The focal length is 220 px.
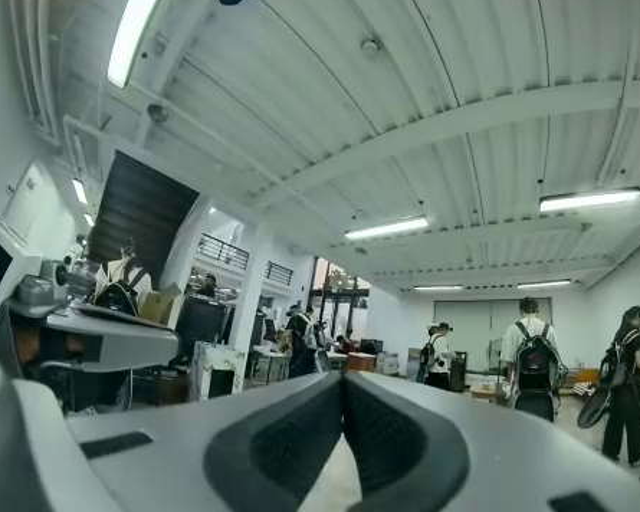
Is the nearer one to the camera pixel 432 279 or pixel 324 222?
pixel 324 222

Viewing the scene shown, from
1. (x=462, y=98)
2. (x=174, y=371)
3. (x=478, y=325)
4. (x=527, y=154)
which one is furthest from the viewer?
(x=478, y=325)

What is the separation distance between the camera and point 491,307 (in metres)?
4.91

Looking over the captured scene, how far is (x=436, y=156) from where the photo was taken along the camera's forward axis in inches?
76.23

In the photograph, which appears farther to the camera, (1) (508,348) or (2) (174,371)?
(2) (174,371)

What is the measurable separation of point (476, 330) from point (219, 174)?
6937mm

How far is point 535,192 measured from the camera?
6.091 feet

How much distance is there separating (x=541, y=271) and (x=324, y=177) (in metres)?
4.99

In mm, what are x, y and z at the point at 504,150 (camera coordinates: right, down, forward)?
(1759, -1062, 1575)

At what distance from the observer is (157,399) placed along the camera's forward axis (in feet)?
6.37

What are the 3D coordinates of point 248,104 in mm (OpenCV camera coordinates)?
(-701, -1428, 1806)

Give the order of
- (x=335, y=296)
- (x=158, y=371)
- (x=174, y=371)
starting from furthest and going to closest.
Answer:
(x=335, y=296) → (x=174, y=371) → (x=158, y=371)

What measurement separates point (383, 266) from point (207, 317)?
4155 mm

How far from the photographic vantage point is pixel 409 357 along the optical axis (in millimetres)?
5920

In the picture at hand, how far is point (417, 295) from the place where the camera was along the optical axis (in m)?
6.33

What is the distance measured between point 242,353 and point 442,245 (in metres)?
3.60

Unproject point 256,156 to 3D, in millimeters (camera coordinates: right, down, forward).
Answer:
(-777, -1205, 2489)

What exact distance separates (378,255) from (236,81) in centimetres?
409.5

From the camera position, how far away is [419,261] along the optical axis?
4660mm

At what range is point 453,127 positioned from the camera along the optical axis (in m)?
1.41

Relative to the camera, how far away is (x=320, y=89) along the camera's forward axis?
157.6 centimetres

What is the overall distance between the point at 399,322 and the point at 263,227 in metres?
5.14

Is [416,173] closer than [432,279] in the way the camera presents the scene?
Yes
